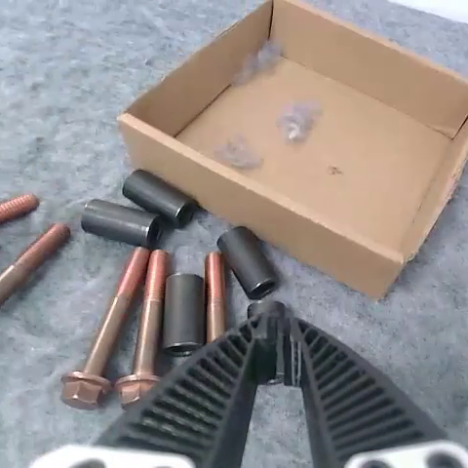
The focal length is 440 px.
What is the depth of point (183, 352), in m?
0.199
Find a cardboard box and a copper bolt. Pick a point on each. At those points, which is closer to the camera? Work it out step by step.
Cardboard box: at (351, 199), depth: about 26.8 cm
Copper bolt: at (85, 385), depth: about 18.0 cm
Comparison: 18.0 < 26.8
Closer: copper bolt
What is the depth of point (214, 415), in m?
0.087
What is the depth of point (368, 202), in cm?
26.8
